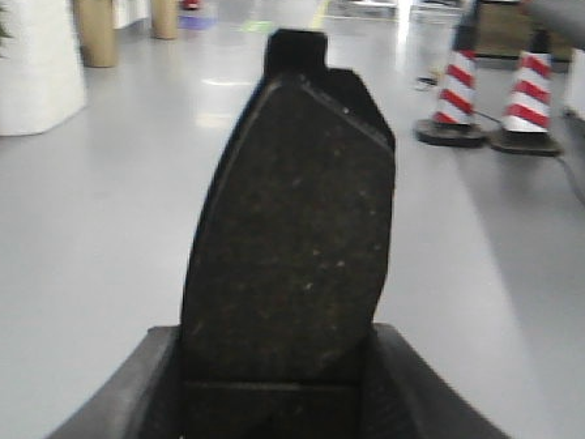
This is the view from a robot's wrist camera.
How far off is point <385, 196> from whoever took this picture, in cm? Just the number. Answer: 12.4
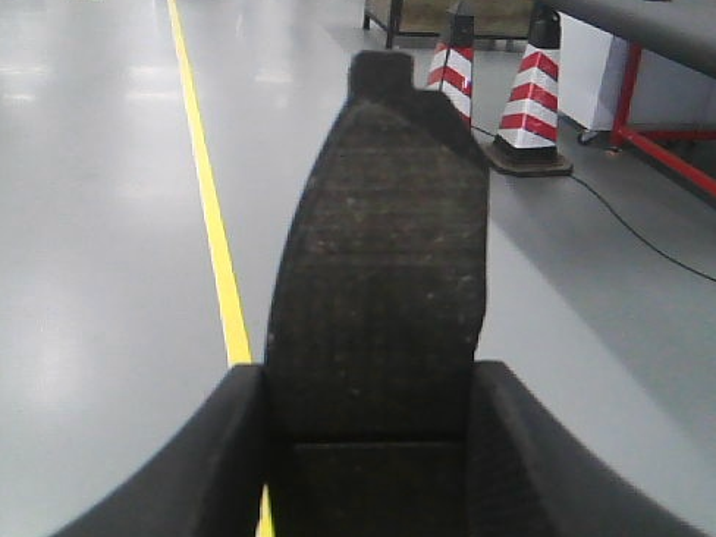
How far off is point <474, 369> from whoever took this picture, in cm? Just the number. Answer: 12.2
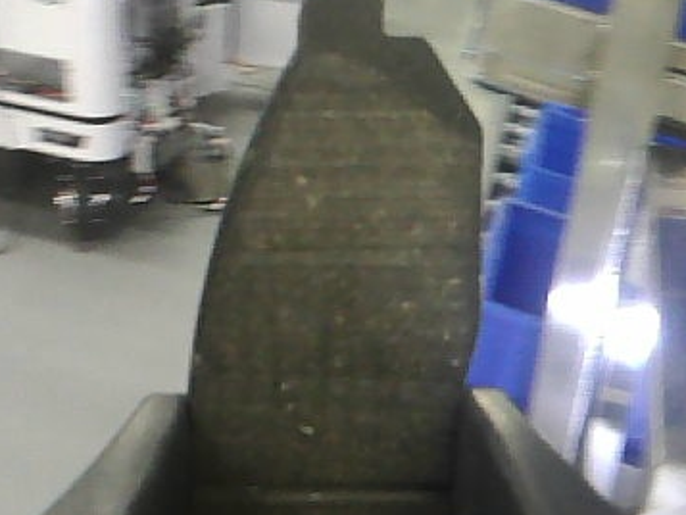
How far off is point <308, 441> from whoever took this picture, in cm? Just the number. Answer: 11.3
